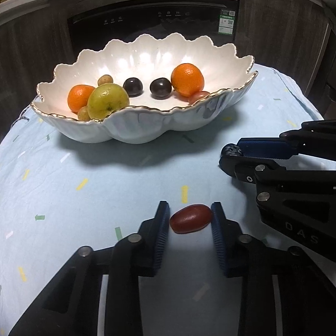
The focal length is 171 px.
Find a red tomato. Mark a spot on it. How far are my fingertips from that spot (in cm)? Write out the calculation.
Where the fingertips would meet: at (189, 208), depth ≈ 13.1 cm
Red tomato: at (191, 218), depth ≈ 11.1 cm
Forward = object depth - fingertip depth = 11.1 - 13.1 = -2.0 cm
Right of the fingertips ≈ 0.1 cm
Down from the fingertips ≈ 0.2 cm
Straight-line distance = sqrt(forward^2 + right^2 + down^2) = sqrt((-2.0)^2 + 0.1^2 + 0.2^2) = 2.0 cm
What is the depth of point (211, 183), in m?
0.143
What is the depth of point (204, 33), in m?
0.412
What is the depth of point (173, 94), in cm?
21.8
